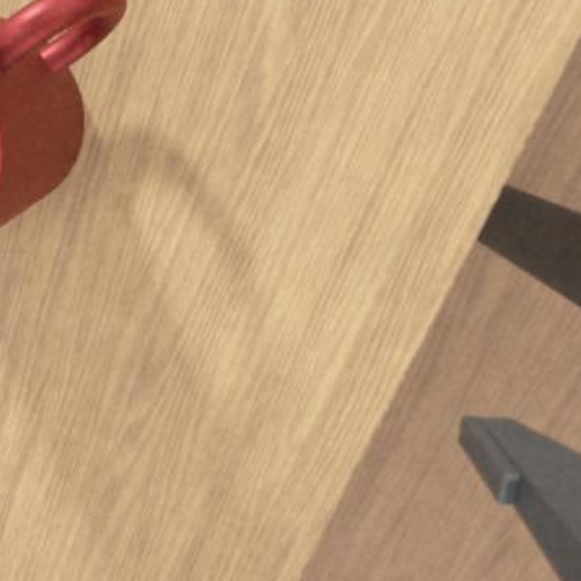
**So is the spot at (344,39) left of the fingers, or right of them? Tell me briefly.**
Should be right.

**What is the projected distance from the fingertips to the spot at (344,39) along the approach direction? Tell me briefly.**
About 16.3 centimetres, forward only.

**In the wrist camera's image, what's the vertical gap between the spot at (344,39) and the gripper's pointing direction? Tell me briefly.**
6.6 centimetres up relative to the gripper axis.

